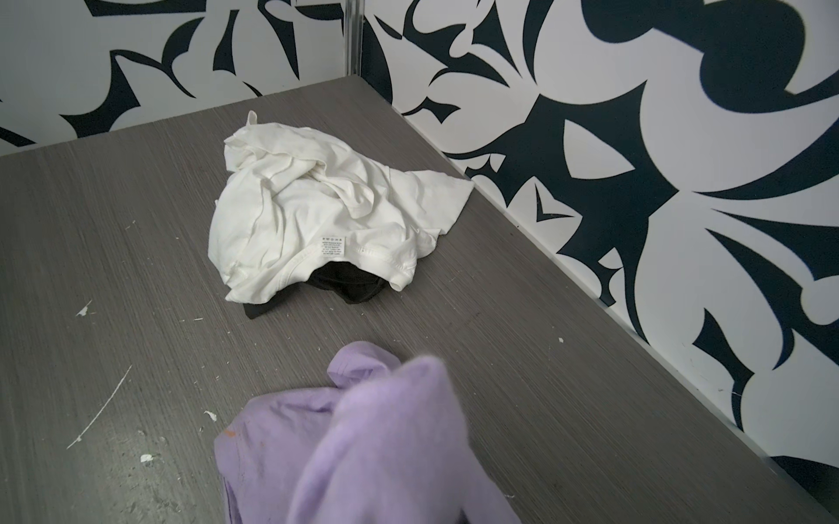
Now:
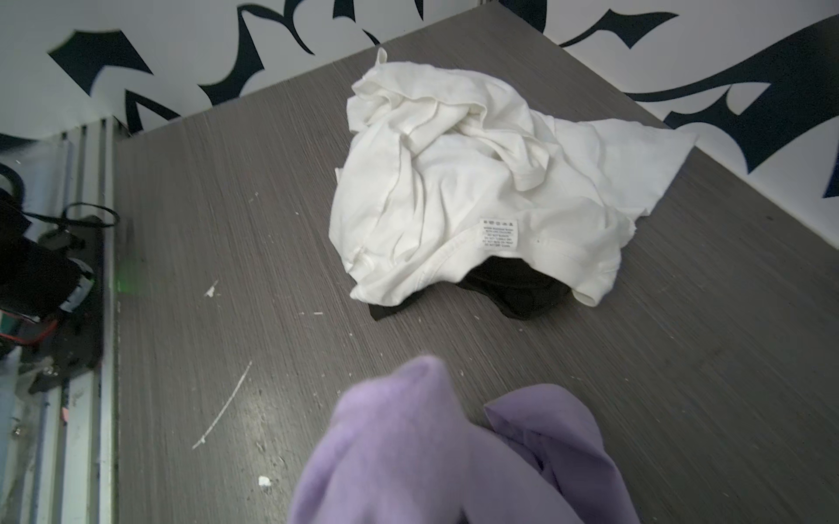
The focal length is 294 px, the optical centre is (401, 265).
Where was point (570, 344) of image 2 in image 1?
[394, 319]
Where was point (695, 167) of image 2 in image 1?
[475, 203]
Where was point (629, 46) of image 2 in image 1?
[441, 122]
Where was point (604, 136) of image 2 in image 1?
[423, 182]
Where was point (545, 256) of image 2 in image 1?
[367, 260]
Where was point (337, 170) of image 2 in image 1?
[216, 202]
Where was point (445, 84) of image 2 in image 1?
[298, 145]
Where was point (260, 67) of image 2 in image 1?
[135, 104]
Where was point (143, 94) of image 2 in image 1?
out of view
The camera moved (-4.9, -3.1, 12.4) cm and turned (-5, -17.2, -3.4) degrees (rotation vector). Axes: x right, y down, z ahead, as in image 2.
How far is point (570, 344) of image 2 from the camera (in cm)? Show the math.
Same point in image 1: (394, 319)
Lens distortion: small
Without the rotation = (394, 319) rotated by (5, 17.2, 3.4) degrees = (481, 296)
Parallax in x = 481 - 570 = -89 px
Pixels from centre = 481 - 401 = 80 px
Depth = (focal length · move right - pixels from centre · move ahead) / parallax = (294 · (-4.9) - 80 · 12.4) / (-89) = (-1440.6 - 992) / (-89) = -2432.6 / (-89) = 27.3 cm
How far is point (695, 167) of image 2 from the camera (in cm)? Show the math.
Same point in image 1: (475, 203)
Lens distortion: small
Without the rotation = (475, 203) rotated by (5, 17.2, 3.4) degrees = (589, 173)
Parallax in x = 589 - 695 = -106 px
Pixels from centre = 589 - 401 = 188 px
Depth = (focal length · move right - pixels from centre · move ahead) / parallax = (294 · (-4.9) - 188 · 12.4) / (-106) = (-1440.6 - 2331.2) / (-106) = -3771.8 / (-106) = 35.6 cm
